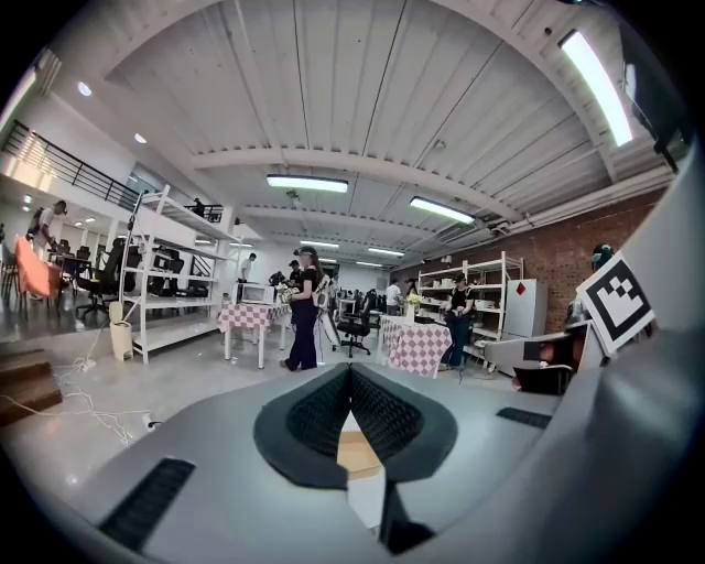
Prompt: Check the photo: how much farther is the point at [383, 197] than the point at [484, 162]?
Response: 138 centimetres

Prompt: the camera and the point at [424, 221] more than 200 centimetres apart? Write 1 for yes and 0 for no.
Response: 1

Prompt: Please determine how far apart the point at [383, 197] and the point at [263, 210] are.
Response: 282 centimetres

